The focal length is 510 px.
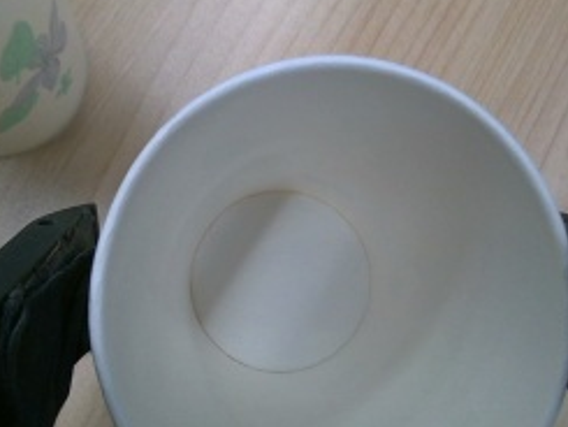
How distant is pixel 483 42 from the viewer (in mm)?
166

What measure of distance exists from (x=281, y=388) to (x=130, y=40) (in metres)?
0.111

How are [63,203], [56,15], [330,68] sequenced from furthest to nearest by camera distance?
[63,203] > [56,15] > [330,68]

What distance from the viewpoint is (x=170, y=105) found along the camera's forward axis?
152mm

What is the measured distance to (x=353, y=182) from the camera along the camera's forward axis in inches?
4.83

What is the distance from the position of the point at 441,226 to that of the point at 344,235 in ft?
0.180

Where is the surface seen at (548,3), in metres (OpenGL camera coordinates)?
(0.086, 0.068, -0.170)

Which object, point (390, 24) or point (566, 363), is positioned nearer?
point (566, 363)

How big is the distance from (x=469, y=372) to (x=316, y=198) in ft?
0.243

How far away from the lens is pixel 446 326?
0.100 meters

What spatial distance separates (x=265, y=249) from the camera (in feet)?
0.497

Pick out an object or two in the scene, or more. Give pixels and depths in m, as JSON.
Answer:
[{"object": "plain white paper cup", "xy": [409, 179], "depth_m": 0.102}]

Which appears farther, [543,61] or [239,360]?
[543,61]

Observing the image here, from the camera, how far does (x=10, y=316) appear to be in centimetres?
6.4

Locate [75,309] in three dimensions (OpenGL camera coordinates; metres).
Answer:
(-0.035, -0.016, -0.082)

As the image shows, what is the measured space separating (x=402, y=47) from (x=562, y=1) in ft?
0.185

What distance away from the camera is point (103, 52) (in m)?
0.152

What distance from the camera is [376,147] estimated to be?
3.89 inches
